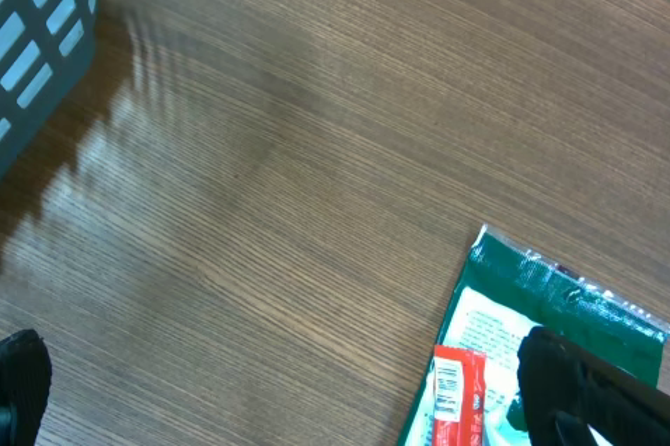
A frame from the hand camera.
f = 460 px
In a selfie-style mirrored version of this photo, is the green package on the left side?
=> yes
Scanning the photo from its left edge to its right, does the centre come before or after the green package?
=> before
